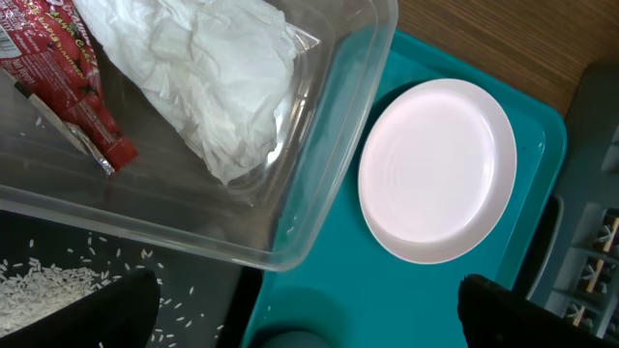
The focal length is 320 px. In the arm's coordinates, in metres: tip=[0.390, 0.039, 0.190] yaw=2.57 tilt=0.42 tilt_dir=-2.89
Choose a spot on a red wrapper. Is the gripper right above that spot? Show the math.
Red wrapper: at (48, 58)
Where the gripper would land: (246, 181)
Error right in the picture ≈ -0.123 m
Error up in the picture ≈ 0.088 m
Picture right, in the arm's axes = (cos(yaw), sin(yaw)) = (cos(2.57), sin(2.57)) = (-0.841, 0.541)
Picture up, in the arm's axes = (-sin(yaw), cos(yaw)) = (-0.541, -0.841)
Move = error right × picture right + error up × picture up = -0.123 × (-0.841, 0.541) + 0.088 × (-0.541, -0.841) = (0.056, -0.141) m
Goal = tip + move = (0.390, 0.039) + (0.056, -0.141) = (0.446, -0.102) m
Length of the move = √(0.056² + (-0.141)²) = 0.152 m
Lined up (within 0.02 m)? 0.152 ≥ 0.02, so no
